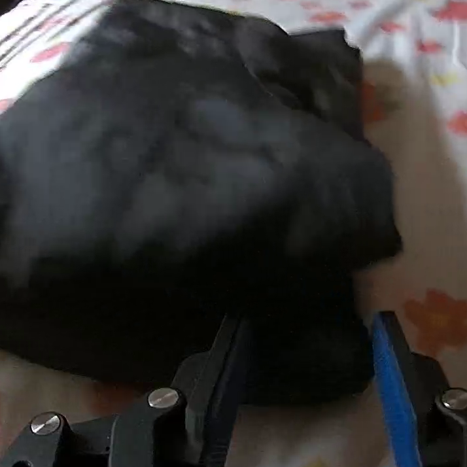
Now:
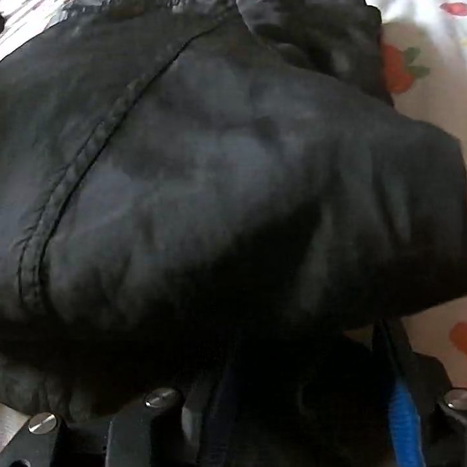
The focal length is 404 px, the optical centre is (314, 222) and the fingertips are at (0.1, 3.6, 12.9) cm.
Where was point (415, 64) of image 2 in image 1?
[387, 99]
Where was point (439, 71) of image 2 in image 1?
[408, 106]
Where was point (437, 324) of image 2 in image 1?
[392, 299]
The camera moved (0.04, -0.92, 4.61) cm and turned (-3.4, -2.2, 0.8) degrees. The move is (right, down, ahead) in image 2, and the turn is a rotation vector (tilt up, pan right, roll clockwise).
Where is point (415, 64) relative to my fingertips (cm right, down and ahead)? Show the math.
Match in image 1: (387, 99)
Lens distortion: too large to triangulate
Depth ≈ 26.4 cm
Right of the camera ≈ 7.1 cm
Down from the camera ≈ -11.2 cm
From the fingertips = (right, down, depth) - fingertips = (7.1, -11.2, 26.4) - (0.1, 3.6, 12.9) = (7.0, -14.8, 13.5) cm
Between the fingers? no
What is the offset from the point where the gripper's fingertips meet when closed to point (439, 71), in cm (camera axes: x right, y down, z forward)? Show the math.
Match in image 1: (408, 106)
Lens distortion: too large to triangulate
Depth ≈ 25.2 cm
Right of the camera ≈ 8.5 cm
Down from the camera ≈ -10.3 cm
From the fingertips = (right, down, depth) - fingertips = (8.5, -10.3, 25.2) - (0.1, 3.6, 12.9) = (8.4, -13.9, 12.3) cm
Between the fingers? no
